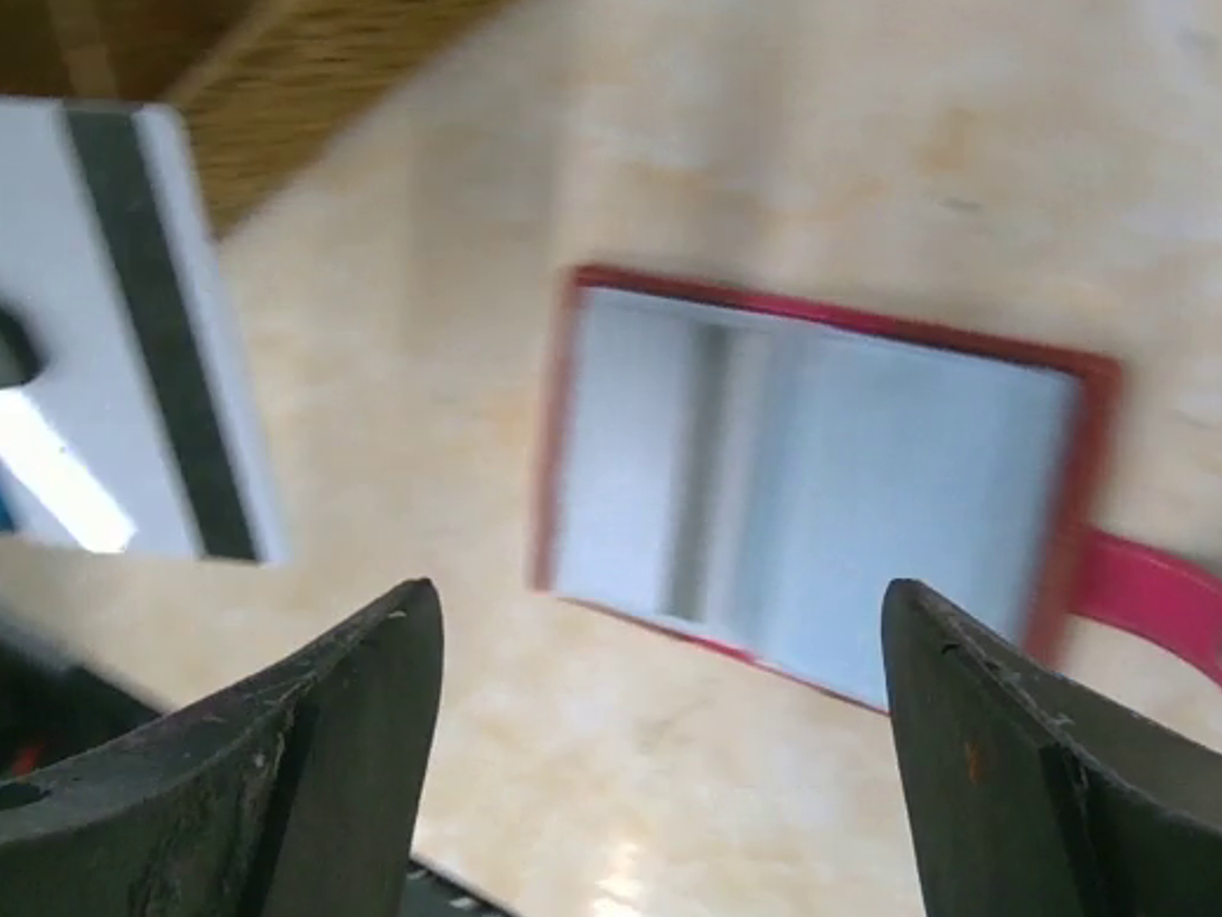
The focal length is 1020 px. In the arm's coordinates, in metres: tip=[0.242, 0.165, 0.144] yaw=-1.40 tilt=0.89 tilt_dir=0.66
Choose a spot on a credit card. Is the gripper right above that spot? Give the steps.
Credit card: pixel (81, 316)
Going straight down, the gripper lands at: (918, 490)
Gap right in the picture ≈ -0.094 m
Gap up in the picture ≈ 0.041 m
Picture right, in the arm's axes = (cos(yaw), sin(yaw)) = (cos(-1.40), sin(-1.40)) = (0.170, -0.985)
Picture up, in the arm's axes = (-sin(yaw), cos(yaw)) = (0.985, 0.170)
Move = gap right * picture right + gap up * picture up = -0.094 * (0.170, -0.985) + 0.041 * (0.985, 0.170) = (0.024, 0.100) m
New position = tip + move = (0.242, 0.165) + (0.024, 0.100) = (0.266, 0.265) m
Length of the move = sqrt(0.024^2 + 0.100^2) = 0.103 m
Lined up (within 0.02 m)? 0.103 >= 0.02, so no
